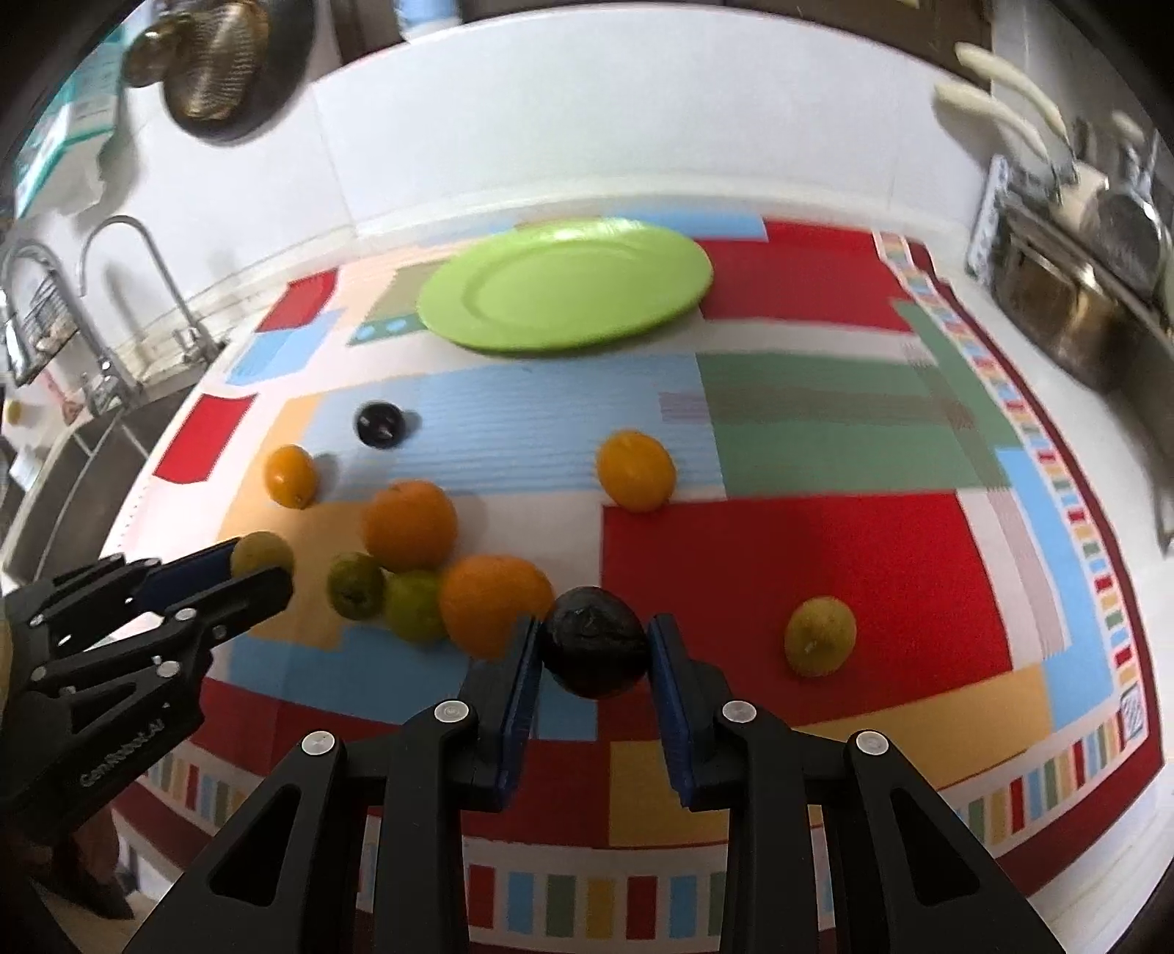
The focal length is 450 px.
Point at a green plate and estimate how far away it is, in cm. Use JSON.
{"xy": [552, 286], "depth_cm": 31.3}
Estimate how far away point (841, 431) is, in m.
0.211
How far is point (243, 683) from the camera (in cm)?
15.4
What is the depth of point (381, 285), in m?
0.373
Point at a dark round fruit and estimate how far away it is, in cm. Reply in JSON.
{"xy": [593, 643], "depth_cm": 9.9}
